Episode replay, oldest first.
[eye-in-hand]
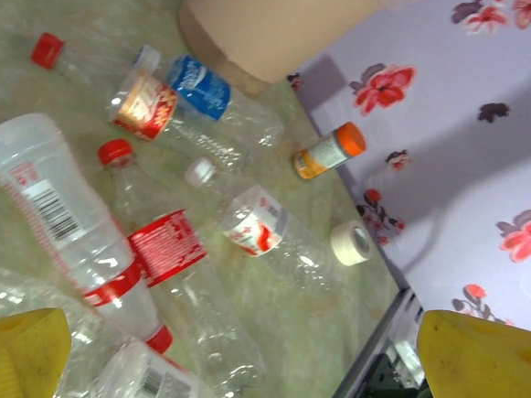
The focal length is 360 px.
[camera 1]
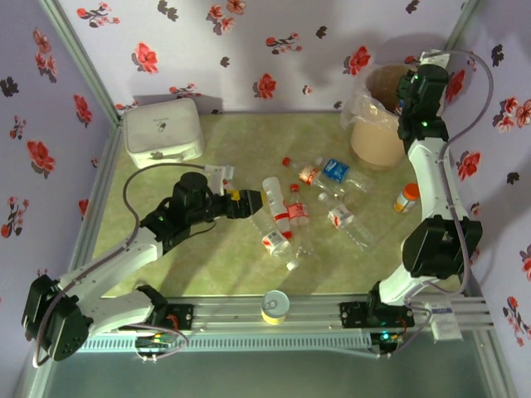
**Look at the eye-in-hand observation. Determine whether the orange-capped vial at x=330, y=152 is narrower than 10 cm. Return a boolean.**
True

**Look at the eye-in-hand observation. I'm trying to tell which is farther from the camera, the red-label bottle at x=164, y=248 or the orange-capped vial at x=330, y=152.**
The orange-capped vial

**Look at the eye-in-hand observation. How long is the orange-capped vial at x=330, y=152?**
Approx. 11.6 cm

